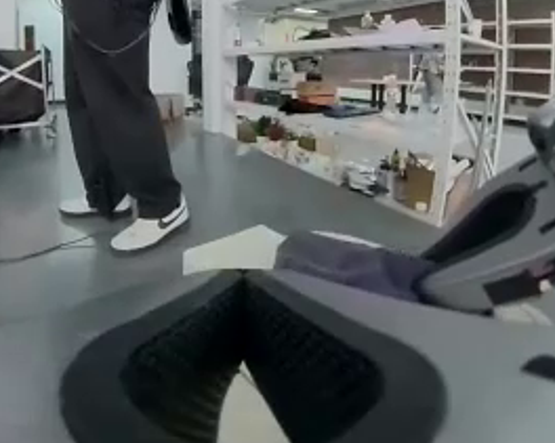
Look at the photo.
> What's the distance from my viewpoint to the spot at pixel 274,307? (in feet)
Approximately 0.4 feet.
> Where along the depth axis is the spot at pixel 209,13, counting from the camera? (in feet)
Approximately 7.2 feet.
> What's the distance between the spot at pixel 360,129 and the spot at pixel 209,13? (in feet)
Approximately 5.8 feet.
